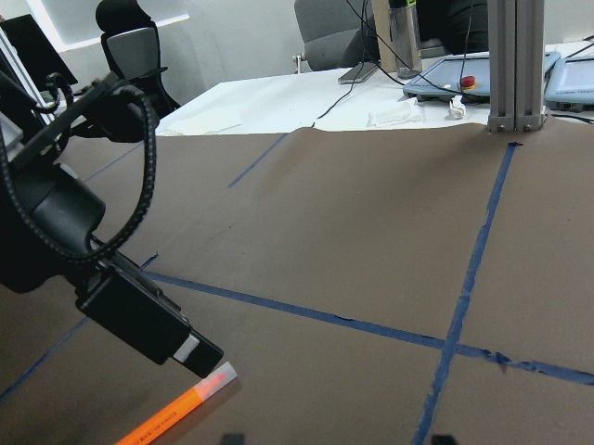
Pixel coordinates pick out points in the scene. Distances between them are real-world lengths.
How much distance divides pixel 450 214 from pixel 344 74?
3.174 feet

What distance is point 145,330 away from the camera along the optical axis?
24.9 cm

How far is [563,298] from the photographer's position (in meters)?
0.360

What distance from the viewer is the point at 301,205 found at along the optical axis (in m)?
0.598

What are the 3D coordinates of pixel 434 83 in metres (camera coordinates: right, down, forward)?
(0.327, -0.328, 1.026)

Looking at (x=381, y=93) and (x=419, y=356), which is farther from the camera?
(x=381, y=93)

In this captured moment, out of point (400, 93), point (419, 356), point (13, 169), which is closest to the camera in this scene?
point (13, 169)

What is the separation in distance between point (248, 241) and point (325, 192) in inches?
5.23

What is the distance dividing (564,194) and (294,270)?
30.7 centimetres

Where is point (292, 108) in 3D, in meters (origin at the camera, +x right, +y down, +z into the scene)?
(-0.016, -0.332, 1.256)

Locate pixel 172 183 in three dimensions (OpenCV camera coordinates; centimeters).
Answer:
(-23.1, -7.0, 78.7)

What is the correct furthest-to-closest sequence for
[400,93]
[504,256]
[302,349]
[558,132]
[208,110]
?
[208,110], [400,93], [558,132], [504,256], [302,349]

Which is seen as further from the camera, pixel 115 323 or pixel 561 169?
pixel 561 169

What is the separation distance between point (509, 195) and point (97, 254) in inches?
17.52

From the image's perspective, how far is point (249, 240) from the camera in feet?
1.841

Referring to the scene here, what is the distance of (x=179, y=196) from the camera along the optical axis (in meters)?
0.733

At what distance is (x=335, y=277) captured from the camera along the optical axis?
17.98 inches

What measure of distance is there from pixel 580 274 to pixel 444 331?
5.19 inches

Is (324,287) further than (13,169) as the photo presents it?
Yes

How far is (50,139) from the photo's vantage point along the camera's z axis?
0.236 metres

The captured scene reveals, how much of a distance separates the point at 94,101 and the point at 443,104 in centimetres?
89.0

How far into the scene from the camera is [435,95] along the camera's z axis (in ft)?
3.252

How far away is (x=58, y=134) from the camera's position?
24.1 cm
